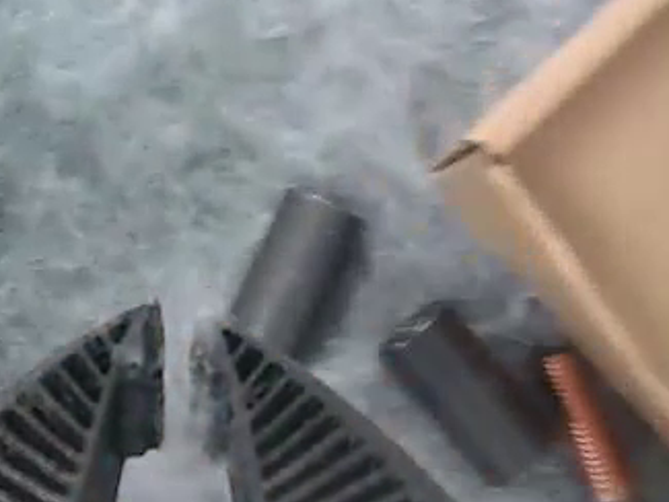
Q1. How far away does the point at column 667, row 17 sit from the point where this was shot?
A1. The point at column 667, row 17 sits about 7.9 inches away.

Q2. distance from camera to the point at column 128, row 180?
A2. Looks like 7.7 inches.

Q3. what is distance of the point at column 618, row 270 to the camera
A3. 7.8 inches, roughly.

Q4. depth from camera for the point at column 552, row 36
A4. Around 8.1 inches.

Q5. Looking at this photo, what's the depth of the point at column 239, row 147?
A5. The depth is 7.8 inches.

